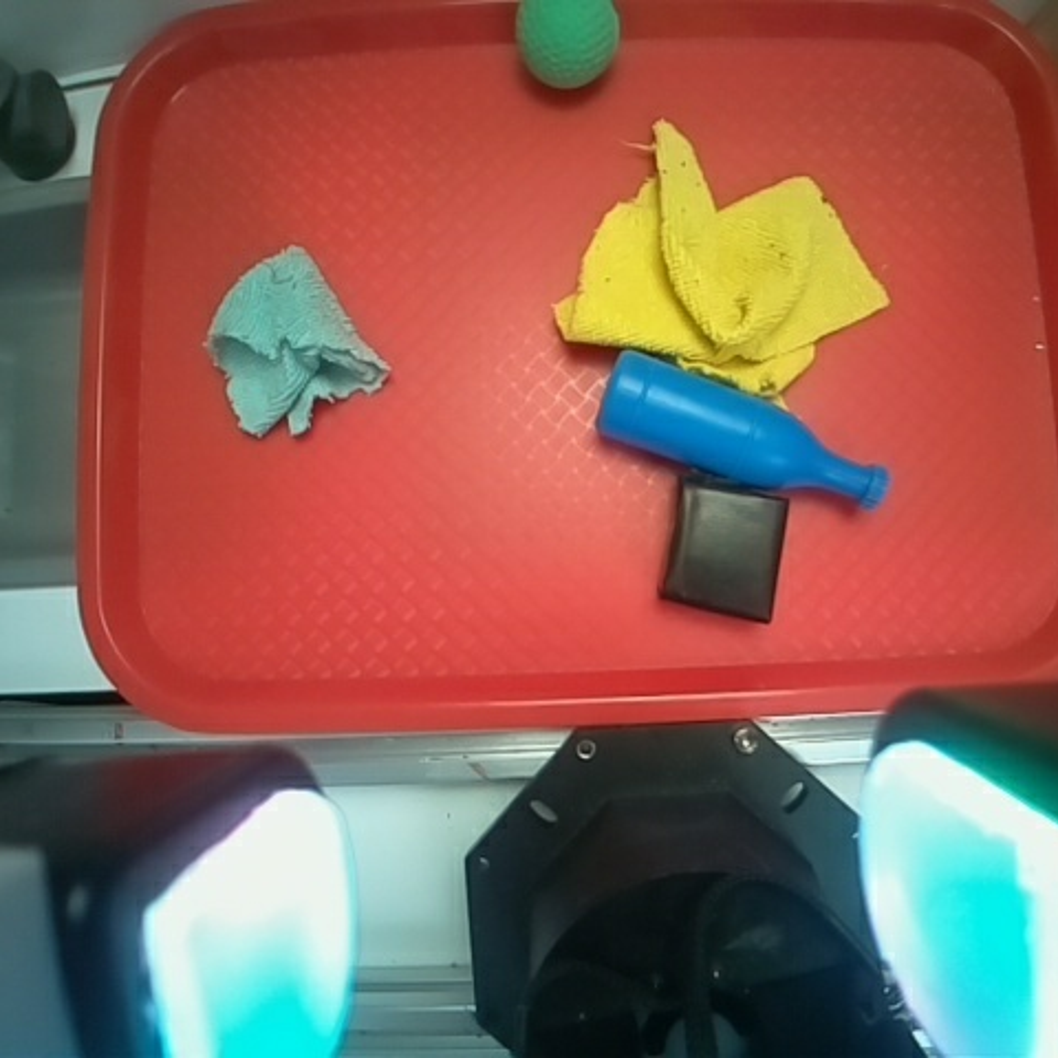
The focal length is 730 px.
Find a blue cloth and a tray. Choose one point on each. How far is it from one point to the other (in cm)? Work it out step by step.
Blue cloth: pixel (287, 344), depth: about 26.1 cm
Tray: pixel (497, 640), depth: about 27.8 cm
Offset across the image: about 13.2 cm
Depth offset = 27.8 - 26.1 = 1.7 cm
Straight-line distance = sqrt(offset across the image^2 + depth offset^2) = sqrt(13.2^2 + 1.7^2) = 13.3 cm
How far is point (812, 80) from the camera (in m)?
0.293
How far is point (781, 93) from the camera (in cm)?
29.3
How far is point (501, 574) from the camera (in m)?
0.279
